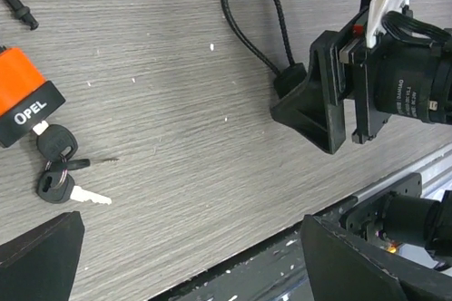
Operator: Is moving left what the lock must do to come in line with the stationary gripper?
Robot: no
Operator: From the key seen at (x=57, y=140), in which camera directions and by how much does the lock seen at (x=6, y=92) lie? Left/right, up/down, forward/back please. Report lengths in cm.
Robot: 2.0 cm to the left, then 2.5 cm up, then 2.4 cm back
